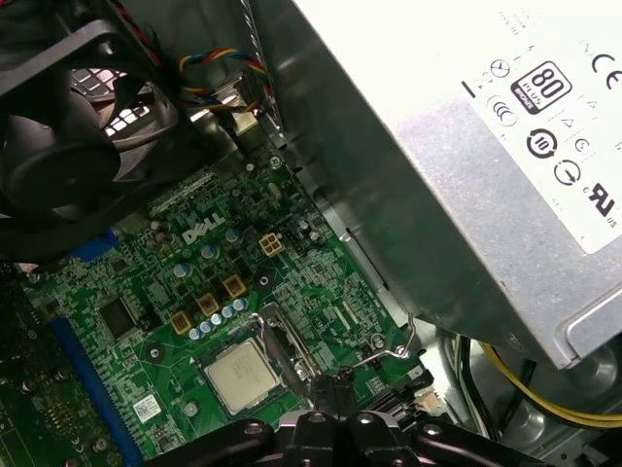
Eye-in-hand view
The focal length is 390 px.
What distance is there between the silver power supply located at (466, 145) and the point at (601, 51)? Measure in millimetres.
38
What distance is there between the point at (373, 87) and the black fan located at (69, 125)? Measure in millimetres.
99
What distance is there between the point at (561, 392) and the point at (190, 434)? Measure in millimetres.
215
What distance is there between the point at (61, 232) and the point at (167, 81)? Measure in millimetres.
80
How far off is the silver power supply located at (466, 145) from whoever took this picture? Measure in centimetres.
8
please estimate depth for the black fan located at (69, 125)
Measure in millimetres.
124
